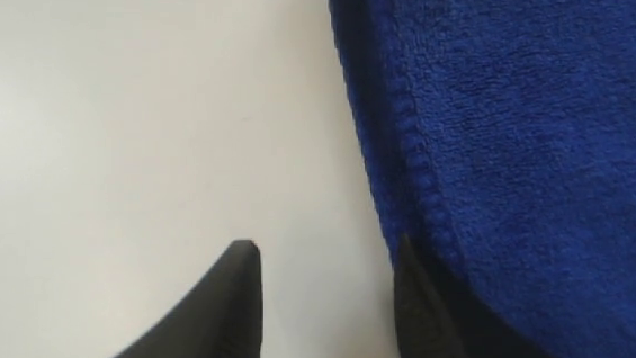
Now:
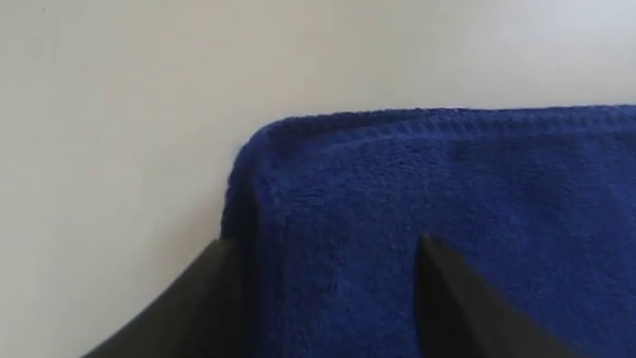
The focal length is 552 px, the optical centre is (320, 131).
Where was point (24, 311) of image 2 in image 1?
[174, 102]
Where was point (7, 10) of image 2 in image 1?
out of view
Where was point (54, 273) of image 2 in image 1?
[191, 68]
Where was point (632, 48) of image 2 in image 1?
out of view
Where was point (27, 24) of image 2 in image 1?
out of view
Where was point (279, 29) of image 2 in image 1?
out of view
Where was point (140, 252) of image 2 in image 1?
[259, 38]
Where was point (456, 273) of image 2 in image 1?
on the gripper
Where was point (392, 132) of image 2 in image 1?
out of view
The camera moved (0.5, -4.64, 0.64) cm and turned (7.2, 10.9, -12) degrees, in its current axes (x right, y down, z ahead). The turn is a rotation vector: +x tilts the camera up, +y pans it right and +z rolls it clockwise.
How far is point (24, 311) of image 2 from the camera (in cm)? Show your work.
Match in image 1: (174, 102)
Lens distortion: small
Without the rotation = (174, 102) rotated by (-7.2, -10.9, 12) degrees = (58, 128)
Shift in y = 128 − 311 = -183 px
Pixels from centre = 128 − 131 = -3 px
Depth = (focal length × move down − pixels from centre × move ahead) ÷ shift = (552 × (-4.64) − (-3) × 0.64) ÷ (-183) = (-2561.28 − (-1.92)) ÷ (-183) = -2559.36 ÷ (-183) = 14.0 cm
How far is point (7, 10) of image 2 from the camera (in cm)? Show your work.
Match in image 1: out of view, so can't triangulate
Estimated depth ≈ 17.3 cm
